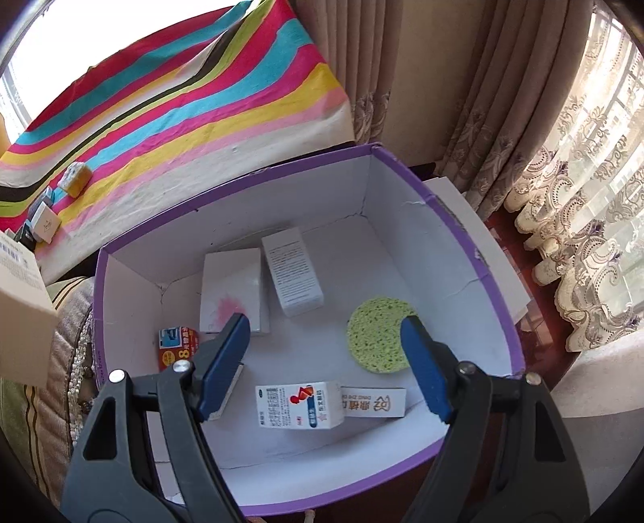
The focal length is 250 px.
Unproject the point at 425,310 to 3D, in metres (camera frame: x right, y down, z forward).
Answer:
(0.111, 0.053, 0.247)

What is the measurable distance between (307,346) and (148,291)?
0.647 feet

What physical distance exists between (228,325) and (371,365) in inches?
6.51

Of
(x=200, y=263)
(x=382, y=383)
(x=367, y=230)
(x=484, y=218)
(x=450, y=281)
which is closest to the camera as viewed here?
(x=450, y=281)

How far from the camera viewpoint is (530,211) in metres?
0.658

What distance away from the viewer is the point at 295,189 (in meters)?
0.227

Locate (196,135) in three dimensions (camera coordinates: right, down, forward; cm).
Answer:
(-15.3, -15.0, 24.3)

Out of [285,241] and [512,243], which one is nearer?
[285,241]

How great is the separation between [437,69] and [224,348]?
817 mm

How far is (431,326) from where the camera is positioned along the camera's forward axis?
0.244m

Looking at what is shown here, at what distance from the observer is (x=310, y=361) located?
9.30 inches

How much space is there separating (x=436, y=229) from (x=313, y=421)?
0.188 meters

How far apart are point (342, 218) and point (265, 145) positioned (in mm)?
131

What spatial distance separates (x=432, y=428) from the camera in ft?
0.465

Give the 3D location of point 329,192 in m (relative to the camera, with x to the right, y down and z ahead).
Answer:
(0.007, -0.072, 0.250)

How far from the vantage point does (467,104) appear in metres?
0.593

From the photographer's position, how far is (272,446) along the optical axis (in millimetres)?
199

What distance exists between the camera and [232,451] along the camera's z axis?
194mm

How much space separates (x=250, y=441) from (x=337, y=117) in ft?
1.170

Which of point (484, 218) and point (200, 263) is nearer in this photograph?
point (200, 263)

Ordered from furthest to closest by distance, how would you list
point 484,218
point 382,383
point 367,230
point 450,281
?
point 484,218 → point 367,230 → point 382,383 → point 450,281

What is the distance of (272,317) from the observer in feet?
0.836

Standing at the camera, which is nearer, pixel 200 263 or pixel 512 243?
pixel 200 263
